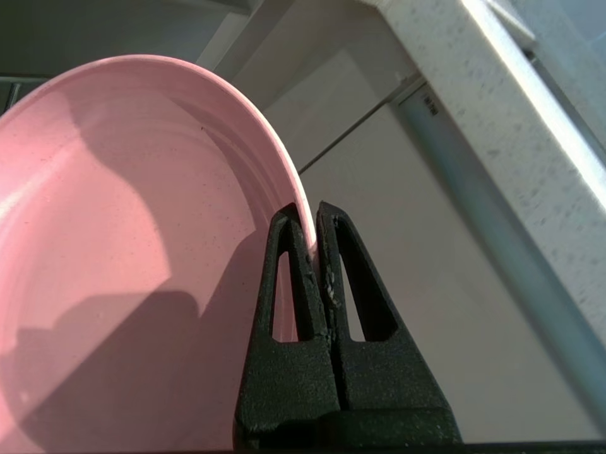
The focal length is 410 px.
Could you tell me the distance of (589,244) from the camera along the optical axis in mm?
240

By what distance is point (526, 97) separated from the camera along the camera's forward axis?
0.236 m

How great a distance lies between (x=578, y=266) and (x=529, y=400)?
115 mm

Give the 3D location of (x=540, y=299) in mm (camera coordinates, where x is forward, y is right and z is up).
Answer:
(277, 156, -48)

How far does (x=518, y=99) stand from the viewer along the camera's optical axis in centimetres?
23.8

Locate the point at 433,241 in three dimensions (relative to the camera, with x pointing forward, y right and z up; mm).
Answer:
(305, 95, -10)

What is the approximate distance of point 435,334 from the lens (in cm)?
32.4

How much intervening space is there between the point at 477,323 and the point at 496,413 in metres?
0.074

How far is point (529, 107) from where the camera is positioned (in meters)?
0.237

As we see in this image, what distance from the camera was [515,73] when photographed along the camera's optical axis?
0.786ft

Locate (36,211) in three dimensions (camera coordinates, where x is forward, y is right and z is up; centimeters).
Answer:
(19.7, -13.3, 0.8)

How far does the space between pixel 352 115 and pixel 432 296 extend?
15.0cm

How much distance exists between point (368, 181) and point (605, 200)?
0.146m

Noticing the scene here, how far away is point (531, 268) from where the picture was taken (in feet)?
0.895

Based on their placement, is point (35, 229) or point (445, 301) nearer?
point (35, 229)

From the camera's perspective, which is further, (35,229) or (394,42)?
(394,42)

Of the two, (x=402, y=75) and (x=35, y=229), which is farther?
(x=402, y=75)

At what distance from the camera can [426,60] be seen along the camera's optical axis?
0.254 meters

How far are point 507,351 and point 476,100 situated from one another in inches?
7.00

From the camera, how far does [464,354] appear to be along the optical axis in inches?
12.45

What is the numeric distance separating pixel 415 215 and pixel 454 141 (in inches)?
2.34
